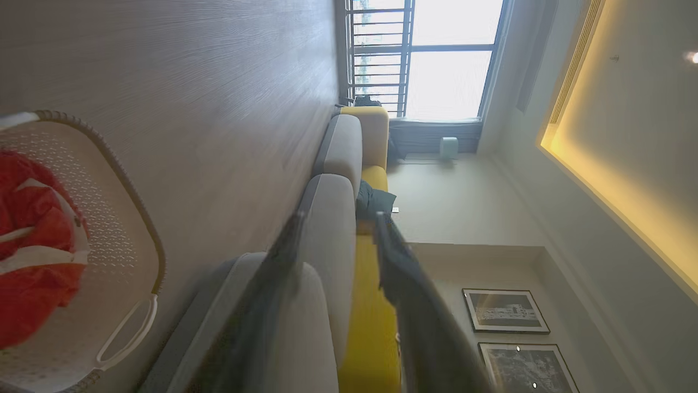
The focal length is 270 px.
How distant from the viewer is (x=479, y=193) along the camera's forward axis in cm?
298.7

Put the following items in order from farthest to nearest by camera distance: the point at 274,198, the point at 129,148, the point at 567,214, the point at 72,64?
the point at 567,214, the point at 274,198, the point at 129,148, the point at 72,64

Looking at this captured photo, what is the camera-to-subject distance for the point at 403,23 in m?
3.118

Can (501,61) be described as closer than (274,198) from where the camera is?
No

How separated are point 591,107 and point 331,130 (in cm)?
226.3

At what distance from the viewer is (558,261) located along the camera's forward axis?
7.260 feet

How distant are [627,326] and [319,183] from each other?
232.9 centimetres

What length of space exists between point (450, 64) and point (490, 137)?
107.6 cm

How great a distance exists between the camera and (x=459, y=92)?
348.3 centimetres

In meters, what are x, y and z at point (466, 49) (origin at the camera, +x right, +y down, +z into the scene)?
(1.458, -1.688, 3.212)

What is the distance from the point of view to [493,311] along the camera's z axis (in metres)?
2.127

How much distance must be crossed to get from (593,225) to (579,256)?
29.0cm

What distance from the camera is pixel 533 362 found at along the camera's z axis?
1.813 metres

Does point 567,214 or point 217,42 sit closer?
point 217,42

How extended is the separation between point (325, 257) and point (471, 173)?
2672 mm

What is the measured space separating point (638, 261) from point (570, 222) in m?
0.642

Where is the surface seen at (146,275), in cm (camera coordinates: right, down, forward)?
(-31.7, 13.9, 41.6)

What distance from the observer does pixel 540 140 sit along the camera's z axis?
2.683 metres

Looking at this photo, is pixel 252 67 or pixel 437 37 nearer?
pixel 252 67

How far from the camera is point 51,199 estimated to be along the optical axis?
1.072 ft

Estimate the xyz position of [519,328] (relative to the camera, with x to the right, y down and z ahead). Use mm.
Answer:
(1333, 1082, 2012)

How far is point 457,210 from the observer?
9.074 ft

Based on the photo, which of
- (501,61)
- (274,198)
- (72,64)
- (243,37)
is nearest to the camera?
(72,64)
